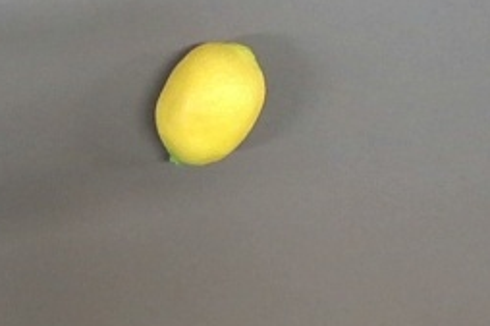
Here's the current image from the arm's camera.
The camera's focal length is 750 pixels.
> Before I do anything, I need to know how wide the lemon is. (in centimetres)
Around 6.2 centimetres.
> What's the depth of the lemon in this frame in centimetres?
Around 46.9 centimetres.
